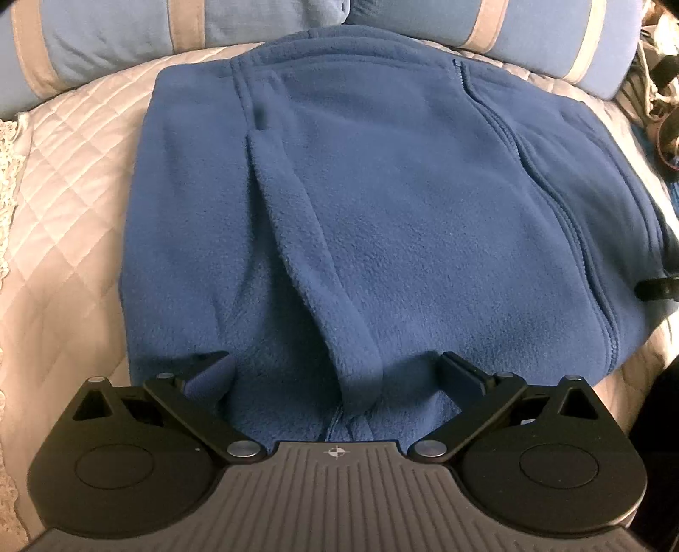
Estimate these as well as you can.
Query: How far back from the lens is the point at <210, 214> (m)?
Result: Approx. 0.140 m
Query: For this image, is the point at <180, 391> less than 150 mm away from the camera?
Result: Yes
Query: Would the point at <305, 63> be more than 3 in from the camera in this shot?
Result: Yes
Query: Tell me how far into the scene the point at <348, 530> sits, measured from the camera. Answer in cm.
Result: Approx. 4.1 cm
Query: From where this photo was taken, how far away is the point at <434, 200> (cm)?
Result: Approx. 15.8 cm
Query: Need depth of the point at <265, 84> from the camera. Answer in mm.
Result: Approx. 175 mm
